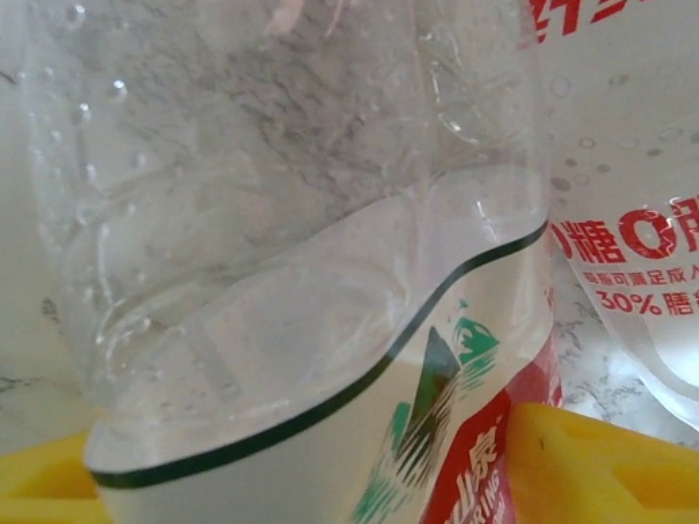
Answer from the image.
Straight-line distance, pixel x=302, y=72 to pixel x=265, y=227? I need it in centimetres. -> about 2.8cm
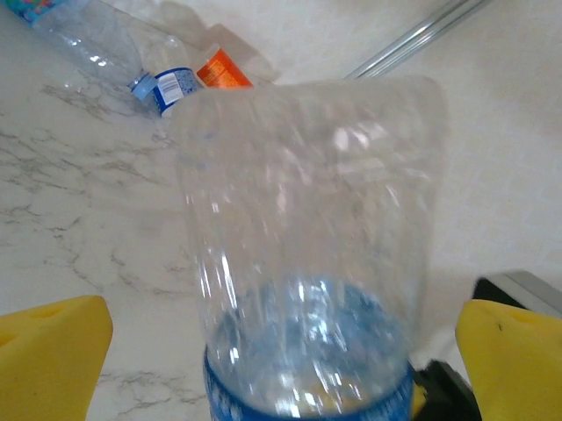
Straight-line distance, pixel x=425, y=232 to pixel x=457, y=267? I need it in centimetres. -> about 8.8cm
